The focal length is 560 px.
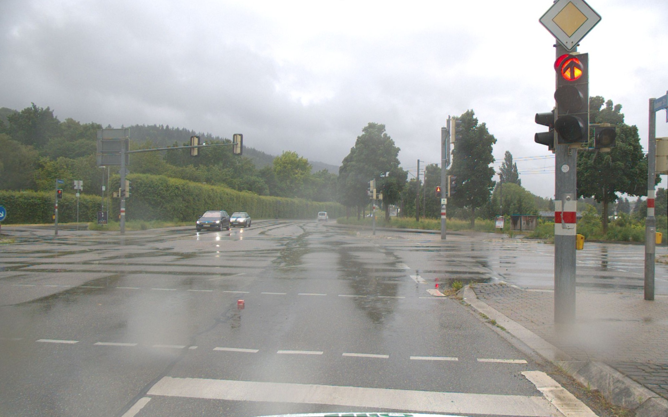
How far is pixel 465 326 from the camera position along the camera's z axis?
292 inches

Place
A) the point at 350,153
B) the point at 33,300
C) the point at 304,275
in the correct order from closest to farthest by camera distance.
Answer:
the point at 33,300 → the point at 304,275 → the point at 350,153

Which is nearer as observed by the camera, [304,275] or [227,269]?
[304,275]

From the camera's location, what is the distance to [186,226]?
47.8 metres

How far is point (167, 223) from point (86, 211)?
15625 millimetres

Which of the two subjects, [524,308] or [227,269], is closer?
[524,308]

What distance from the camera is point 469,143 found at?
44663 millimetres

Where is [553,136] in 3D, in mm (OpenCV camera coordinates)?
(2996, -922, 7877)

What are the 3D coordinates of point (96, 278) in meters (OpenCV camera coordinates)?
(-5.22, 1.49, 12.05)

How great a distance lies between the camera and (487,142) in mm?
45054

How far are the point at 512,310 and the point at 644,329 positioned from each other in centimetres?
183

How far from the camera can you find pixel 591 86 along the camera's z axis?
24.9ft

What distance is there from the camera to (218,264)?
15390 mm

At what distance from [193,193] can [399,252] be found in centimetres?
3860

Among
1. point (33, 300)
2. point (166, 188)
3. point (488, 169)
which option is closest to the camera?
point (33, 300)

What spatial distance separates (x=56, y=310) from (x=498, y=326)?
623 cm

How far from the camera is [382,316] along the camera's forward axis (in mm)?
7950

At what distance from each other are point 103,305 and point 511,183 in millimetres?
6290

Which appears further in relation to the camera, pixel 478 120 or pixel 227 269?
pixel 478 120

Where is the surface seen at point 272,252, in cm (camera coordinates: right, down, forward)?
(-230, 154, 1919)

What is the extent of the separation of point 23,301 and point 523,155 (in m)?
8.05

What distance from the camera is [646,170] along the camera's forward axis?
37.9 meters

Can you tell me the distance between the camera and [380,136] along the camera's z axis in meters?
53.2
